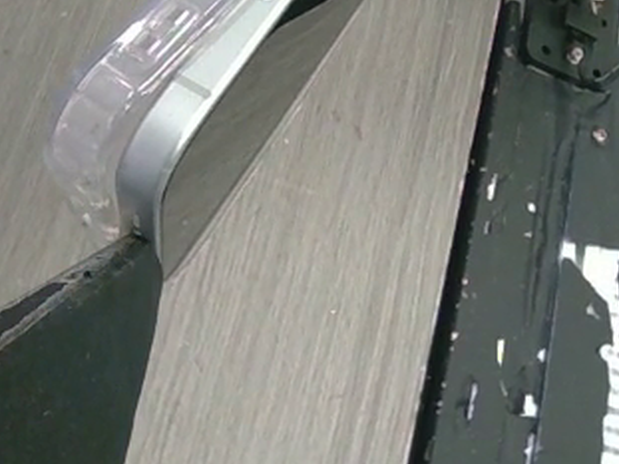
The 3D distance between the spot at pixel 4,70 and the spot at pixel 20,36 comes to 19mm.
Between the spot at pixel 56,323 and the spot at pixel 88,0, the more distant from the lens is the spot at pixel 88,0.
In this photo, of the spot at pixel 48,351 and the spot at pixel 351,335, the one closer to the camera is the spot at pixel 48,351.
